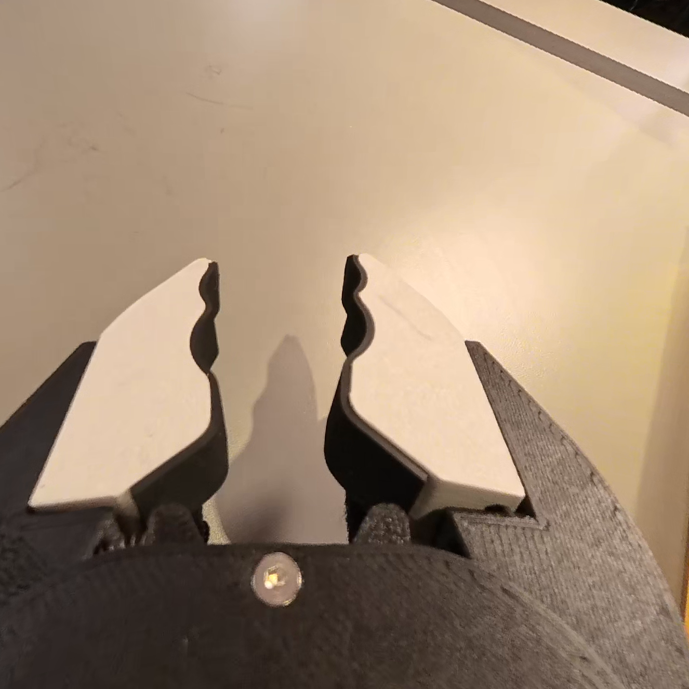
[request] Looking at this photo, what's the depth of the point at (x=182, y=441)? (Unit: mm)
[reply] The depth is 70 mm.
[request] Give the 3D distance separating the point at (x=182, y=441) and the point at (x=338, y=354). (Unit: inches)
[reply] Around 5.1 in.
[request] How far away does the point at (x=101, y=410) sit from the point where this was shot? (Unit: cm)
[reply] 7.3 cm or so.
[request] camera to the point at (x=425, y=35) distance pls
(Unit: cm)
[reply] Looks like 35.2 cm.
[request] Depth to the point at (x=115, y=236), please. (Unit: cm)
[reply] I'd estimate 18.7 cm.
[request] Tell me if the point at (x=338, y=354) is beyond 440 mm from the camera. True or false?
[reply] False.
